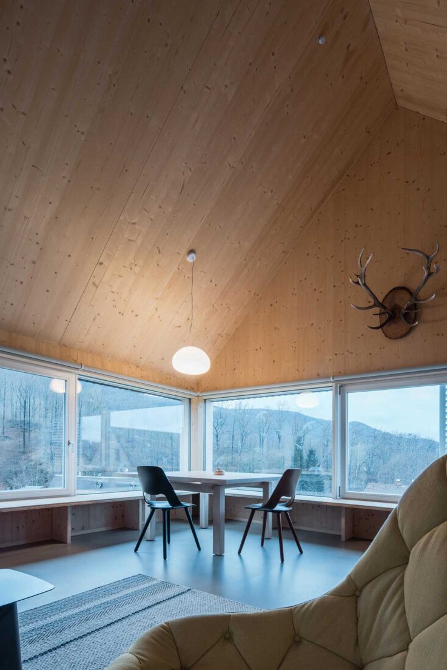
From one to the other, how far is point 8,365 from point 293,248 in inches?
139

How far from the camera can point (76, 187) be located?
4.05 meters

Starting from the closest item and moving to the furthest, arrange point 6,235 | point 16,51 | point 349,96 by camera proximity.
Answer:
point 16,51 → point 6,235 → point 349,96

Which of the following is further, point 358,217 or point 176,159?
point 358,217

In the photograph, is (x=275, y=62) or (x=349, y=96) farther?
(x=349, y=96)

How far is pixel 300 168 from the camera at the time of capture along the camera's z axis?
213 inches

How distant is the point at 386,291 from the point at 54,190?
11.4 feet

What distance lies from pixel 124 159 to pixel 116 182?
22 centimetres

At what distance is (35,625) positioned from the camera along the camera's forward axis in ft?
9.18

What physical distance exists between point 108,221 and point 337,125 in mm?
2597

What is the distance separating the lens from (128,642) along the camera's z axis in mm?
2584

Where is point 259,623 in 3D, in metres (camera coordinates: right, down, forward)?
(0.09, 0.74, 1.29)

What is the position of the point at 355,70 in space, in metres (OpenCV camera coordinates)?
(1.24, -2.49, 4.76)

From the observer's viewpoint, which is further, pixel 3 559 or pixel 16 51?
pixel 3 559

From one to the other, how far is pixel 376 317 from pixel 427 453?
1506mm

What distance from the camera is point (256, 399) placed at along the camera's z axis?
6.67 m

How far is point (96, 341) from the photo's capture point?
18.4 ft

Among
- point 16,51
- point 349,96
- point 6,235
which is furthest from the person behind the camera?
point 349,96

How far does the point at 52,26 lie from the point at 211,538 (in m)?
4.64

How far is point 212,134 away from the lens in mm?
4426

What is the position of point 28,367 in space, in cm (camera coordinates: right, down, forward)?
(-194, 33, 505)

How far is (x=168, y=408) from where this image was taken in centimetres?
695

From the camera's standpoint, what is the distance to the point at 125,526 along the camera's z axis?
232 inches
